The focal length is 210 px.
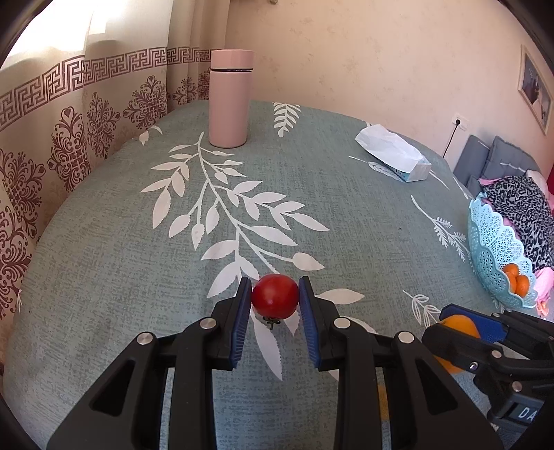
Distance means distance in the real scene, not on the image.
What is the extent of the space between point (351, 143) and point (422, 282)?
1.041 feet

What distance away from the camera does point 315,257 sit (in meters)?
0.19

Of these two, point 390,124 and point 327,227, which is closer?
point 327,227

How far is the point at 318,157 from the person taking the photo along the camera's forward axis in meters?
0.33

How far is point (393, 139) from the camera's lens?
31.9cm

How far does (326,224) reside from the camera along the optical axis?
8.84 inches

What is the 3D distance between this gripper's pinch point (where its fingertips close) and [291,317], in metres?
0.04

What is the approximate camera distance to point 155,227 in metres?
0.18

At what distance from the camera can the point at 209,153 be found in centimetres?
28.8

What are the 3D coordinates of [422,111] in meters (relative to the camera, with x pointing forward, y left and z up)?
(0.950, -0.931, 0.739)

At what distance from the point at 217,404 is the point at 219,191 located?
0.20 m

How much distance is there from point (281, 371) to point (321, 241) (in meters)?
0.13

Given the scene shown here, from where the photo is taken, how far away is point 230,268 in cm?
17.0

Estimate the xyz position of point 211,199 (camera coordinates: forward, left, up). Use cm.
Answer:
(22.3, 6.8, 3.2)

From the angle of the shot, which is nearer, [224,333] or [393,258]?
[224,333]

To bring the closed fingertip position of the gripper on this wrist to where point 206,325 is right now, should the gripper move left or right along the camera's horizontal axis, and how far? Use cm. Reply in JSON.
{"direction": "left", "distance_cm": 2.8}

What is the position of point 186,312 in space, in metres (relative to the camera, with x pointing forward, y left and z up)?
(0.136, 0.064, -0.060)

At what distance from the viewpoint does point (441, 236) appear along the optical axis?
245mm

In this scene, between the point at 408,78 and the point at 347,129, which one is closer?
the point at 347,129

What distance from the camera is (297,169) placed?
289mm

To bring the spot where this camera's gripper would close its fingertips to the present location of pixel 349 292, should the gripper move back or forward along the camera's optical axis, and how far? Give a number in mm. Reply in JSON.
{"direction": "forward", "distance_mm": 39}

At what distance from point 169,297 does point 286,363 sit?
0.10m

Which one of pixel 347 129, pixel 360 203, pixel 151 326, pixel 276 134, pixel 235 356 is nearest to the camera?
pixel 235 356

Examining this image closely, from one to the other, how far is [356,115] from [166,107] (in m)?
1.02

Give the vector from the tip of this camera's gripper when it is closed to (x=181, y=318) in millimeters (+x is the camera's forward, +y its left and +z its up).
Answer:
(1, 66, -29)

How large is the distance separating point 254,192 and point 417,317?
21.9 centimetres

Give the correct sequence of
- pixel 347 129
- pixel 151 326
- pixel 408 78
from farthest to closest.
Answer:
pixel 408 78, pixel 347 129, pixel 151 326
